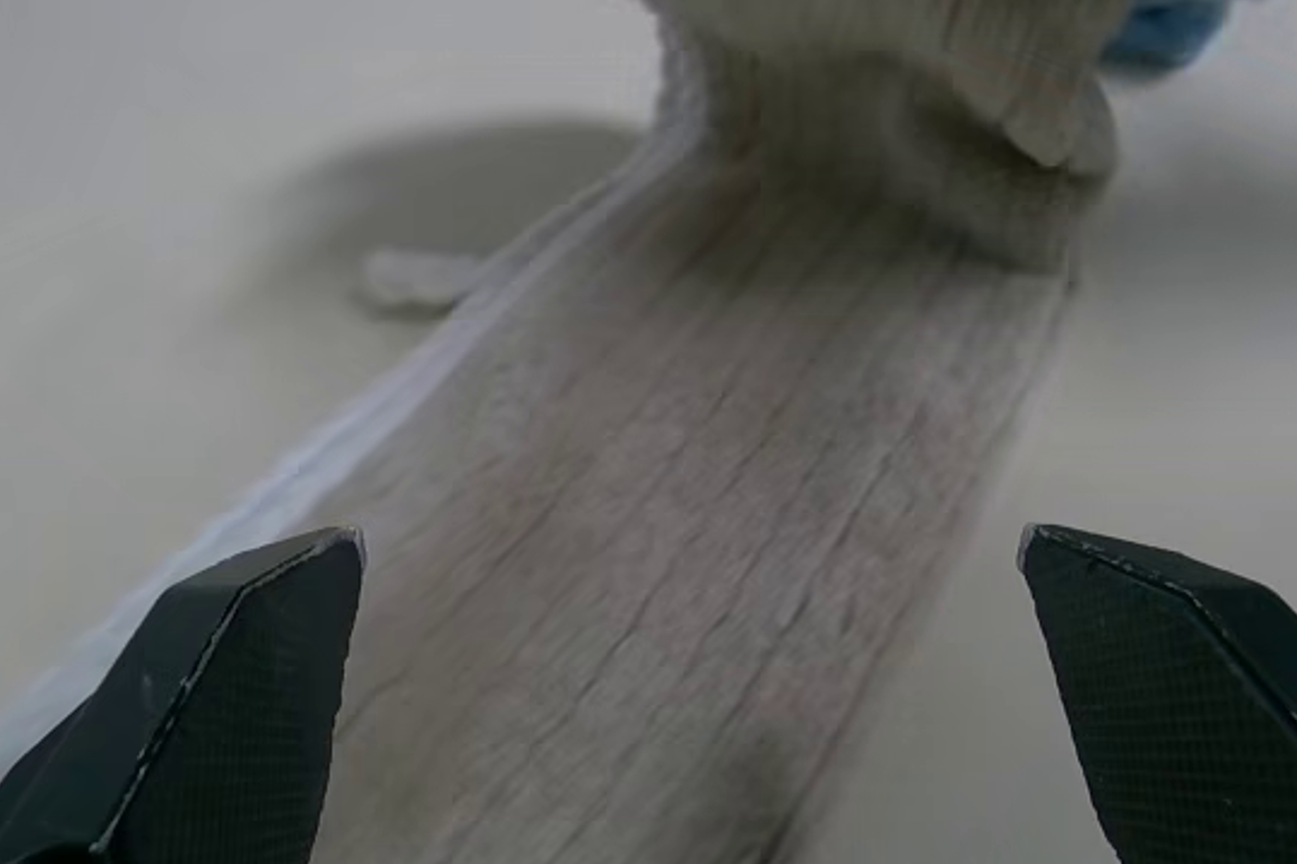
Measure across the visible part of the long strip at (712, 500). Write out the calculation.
True size ~ 10.7 cm
Edges: (417, 353), (927, 608)
Apparent size = sqrt((927 - 417)**2 + (608 - 353)**2) = 570 px
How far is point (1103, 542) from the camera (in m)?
0.09
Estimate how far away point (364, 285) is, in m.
0.21
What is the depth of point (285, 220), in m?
0.23
